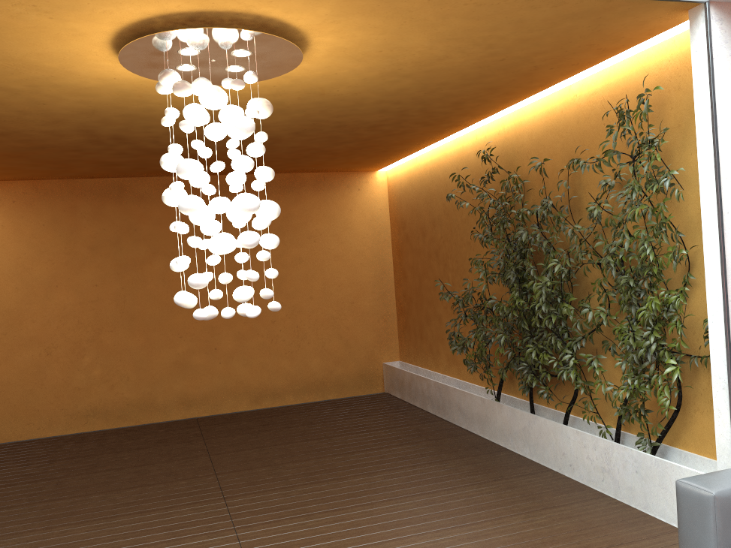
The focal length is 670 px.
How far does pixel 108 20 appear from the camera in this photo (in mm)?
3224

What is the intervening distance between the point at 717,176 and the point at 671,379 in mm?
1311

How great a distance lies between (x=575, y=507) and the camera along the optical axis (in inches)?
176

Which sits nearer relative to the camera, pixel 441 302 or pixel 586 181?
pixel 586 181

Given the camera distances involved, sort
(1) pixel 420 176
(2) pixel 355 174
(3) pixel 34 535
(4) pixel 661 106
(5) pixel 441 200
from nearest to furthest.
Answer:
(4) pixel 661 106 < (3) pixel 34 535 < (5) pixel 441 200 < (1) pixel 420 176 < (2) pixel 355 174

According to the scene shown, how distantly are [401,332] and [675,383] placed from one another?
4.89 m

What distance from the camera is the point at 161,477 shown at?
578 cm

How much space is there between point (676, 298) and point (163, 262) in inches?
239

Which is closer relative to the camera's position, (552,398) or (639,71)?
(639,71)

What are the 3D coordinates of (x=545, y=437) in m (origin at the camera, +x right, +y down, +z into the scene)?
(1.44, 1.31, 5.35)

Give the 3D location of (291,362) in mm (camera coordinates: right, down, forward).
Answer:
(-966, 1146, 8637)

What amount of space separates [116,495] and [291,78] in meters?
3.59

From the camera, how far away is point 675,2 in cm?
356

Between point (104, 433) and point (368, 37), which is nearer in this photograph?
point (368, 37)

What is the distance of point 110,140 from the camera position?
5909 mm

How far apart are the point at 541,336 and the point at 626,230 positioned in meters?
1.32

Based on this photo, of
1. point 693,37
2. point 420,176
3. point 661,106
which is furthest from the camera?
point 420,176

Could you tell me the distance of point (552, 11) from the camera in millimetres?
3551

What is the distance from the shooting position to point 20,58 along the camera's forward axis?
365 cm

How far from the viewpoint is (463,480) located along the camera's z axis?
16.9ft

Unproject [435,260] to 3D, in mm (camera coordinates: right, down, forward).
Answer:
(811, -161, 7745)

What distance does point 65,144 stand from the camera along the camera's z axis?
593 cm

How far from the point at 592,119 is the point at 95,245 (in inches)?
228
